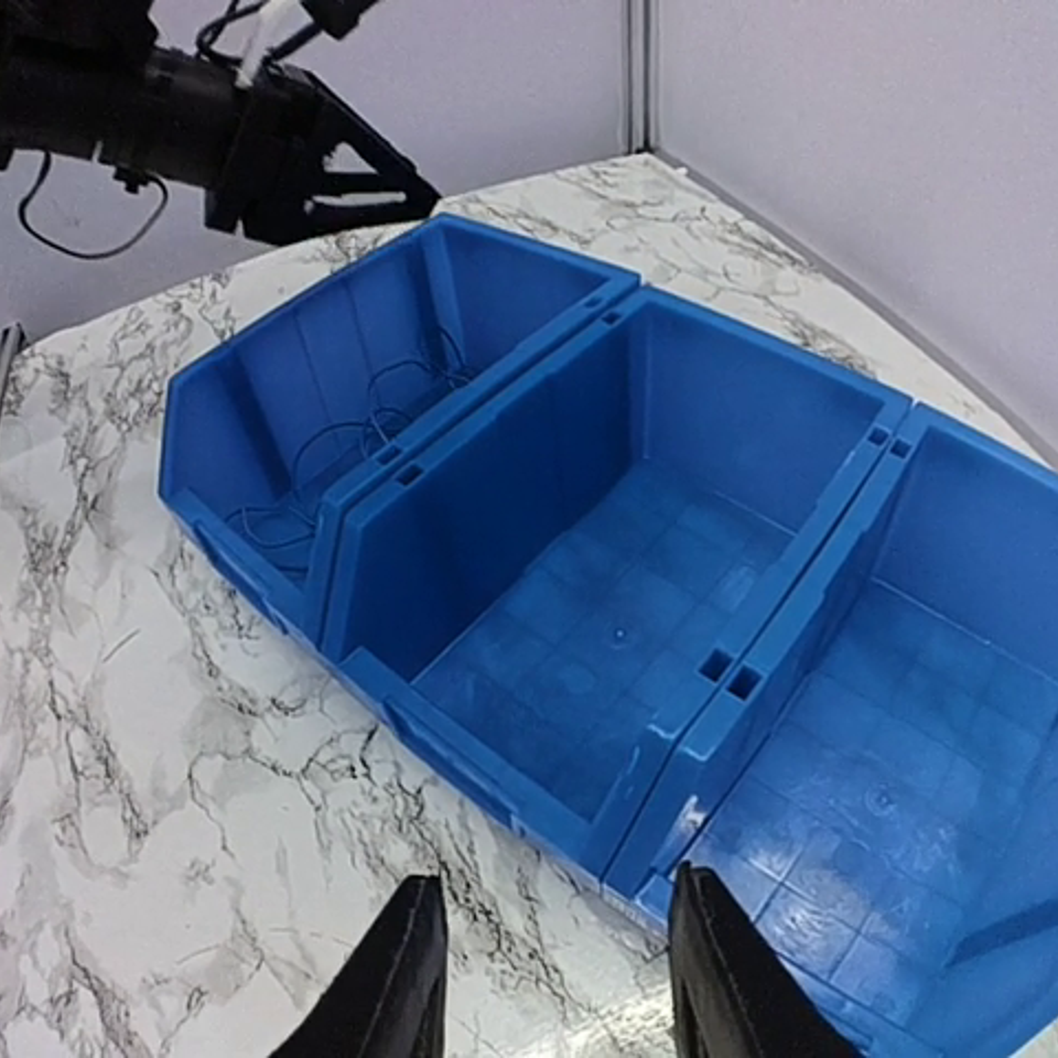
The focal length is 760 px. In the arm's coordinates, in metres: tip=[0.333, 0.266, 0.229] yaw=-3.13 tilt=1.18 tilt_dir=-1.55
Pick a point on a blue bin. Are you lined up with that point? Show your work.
Blue bin: at (920, 794)
Where the gripper would land if lowered vertically: (573, 1023)
Offset right in the picture ~ 0.160 m
Offset up in the picture ~ 0.086 m
Picture right, in the arm's axes = (cos(yaw), sin(yaw)) = (cos(-3.13), sin(-3.13)) = (-1.000, -0.012)
Picture up, in the arm's axes = (-sin(yaw), cos(yaw)) = (0.012, -1.000)
Move = offset right * picture right + offset up * picture up = 0.160 * (-1.000, -0.012) + 0.086 * (0.012, -1.000) = (-0.159, -0.088) m
Target = tip + move = (0.333, 0.266) + (-0.159, -0.088) = (0.174, 0.178) m
Distance to move = sqrt((-0.159)**2 + (-0.088)**2) = 0.182 m
Lined up (within 0.02 m)? 0.182 >= 0.02, so no
